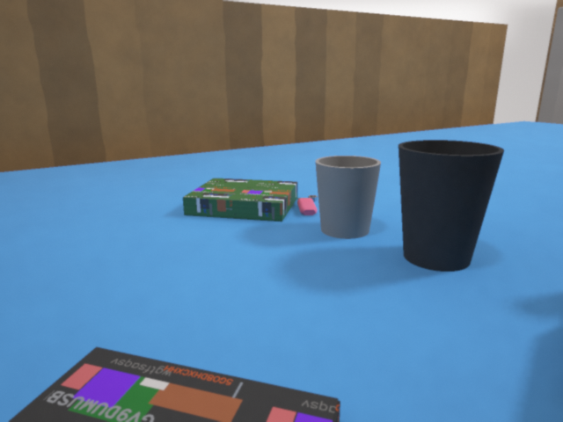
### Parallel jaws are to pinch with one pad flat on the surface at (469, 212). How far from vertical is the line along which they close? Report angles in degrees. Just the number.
83

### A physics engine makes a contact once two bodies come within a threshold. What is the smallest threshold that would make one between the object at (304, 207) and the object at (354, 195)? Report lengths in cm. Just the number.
2.4

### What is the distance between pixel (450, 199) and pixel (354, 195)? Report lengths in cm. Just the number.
8.7

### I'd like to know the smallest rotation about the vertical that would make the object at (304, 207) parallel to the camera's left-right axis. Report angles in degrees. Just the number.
86

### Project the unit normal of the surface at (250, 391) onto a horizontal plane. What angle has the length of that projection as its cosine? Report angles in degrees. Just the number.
90

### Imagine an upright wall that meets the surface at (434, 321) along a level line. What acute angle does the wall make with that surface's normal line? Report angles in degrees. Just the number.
0

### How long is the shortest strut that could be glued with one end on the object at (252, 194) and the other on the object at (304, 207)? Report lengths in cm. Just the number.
0.4

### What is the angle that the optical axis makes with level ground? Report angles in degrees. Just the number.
18

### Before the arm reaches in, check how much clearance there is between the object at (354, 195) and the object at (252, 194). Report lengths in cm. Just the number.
3.8

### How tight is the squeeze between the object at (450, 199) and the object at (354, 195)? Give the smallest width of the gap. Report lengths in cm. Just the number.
2.7

